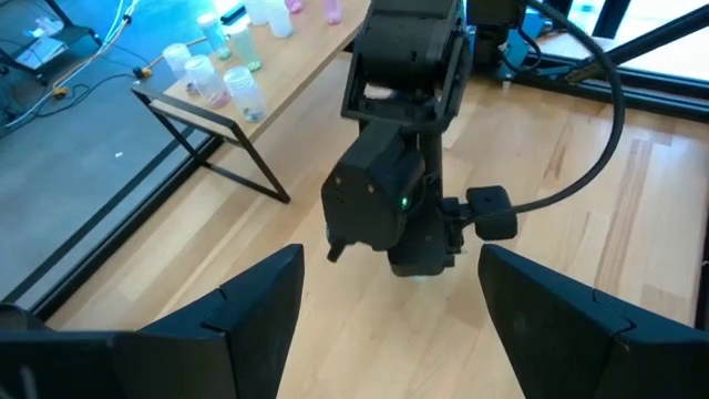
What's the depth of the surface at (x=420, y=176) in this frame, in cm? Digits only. 26.6
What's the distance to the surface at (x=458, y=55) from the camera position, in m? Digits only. 0.240
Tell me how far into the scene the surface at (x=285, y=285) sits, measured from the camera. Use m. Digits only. 0.089
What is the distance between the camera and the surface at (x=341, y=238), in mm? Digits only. 273
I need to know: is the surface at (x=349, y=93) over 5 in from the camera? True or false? True.
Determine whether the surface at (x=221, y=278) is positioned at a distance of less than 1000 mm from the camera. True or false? True.
